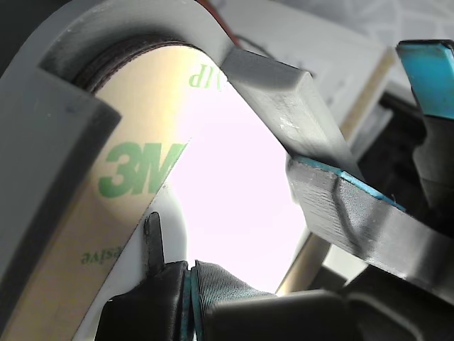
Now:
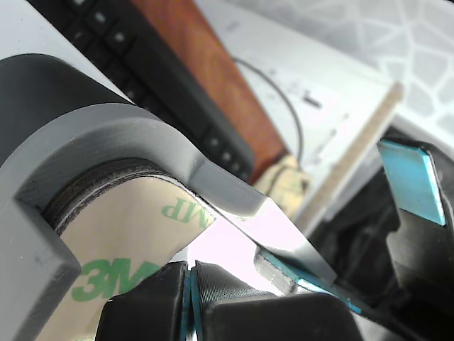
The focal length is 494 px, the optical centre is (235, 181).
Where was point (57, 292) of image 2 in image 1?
[92, 145]
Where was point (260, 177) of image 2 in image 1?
hidden
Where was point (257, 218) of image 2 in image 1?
[297, 93]
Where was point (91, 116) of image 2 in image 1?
out of view
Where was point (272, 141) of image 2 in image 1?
hidden
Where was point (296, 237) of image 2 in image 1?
[333, 128]
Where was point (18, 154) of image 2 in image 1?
[41, 29]
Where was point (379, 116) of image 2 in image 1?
[374, 81]
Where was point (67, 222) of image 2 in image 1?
[96, 89]
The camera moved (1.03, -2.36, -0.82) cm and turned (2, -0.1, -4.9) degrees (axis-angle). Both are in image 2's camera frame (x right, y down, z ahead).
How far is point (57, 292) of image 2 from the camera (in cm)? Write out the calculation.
Same point in image 1: (92, 145)
Lens distortion: too large to triangulate
Depth ~ 7.7 cm
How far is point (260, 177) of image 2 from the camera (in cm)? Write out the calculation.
Same point in image 1: hidden, so can't triangulate
Depth ~ 85.3 cm
